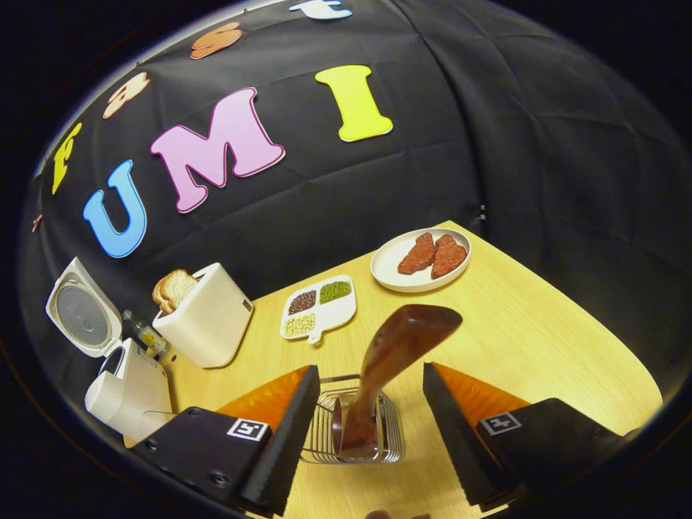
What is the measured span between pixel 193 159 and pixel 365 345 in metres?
0.662

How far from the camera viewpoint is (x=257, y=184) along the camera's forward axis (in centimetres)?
55.9

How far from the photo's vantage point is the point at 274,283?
2.258 ft

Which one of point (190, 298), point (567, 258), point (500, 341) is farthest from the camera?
point (567, 258)

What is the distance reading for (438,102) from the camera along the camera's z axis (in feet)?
1.688

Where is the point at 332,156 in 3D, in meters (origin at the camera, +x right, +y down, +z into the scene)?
(-0.039, -0.305, 0.559)

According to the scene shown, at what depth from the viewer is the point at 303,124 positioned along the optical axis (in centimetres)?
50.9

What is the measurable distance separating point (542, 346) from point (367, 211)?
21.84 inches

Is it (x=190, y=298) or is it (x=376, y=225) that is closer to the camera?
(x=190, y=298)

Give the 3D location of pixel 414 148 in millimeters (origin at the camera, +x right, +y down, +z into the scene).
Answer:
(188, -358, 577)

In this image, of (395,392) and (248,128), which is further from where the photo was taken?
(248,128)

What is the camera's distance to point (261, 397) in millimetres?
98

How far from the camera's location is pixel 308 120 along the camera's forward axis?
0.505 metres

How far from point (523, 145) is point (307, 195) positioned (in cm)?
62.5

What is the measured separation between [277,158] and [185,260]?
0.440 metres

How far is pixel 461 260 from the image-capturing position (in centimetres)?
35.6

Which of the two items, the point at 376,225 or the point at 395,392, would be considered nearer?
the point at 395,392

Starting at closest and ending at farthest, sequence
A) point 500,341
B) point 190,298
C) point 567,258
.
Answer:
point 500,341 → point 190,298 → point 567,258

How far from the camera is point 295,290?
53.7 centimetres

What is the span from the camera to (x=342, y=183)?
59.5 cm

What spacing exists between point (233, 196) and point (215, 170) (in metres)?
0.103

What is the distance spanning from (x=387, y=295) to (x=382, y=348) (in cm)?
30.6

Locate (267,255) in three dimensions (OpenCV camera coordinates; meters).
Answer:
(-0.226, -0.012, 0.649)
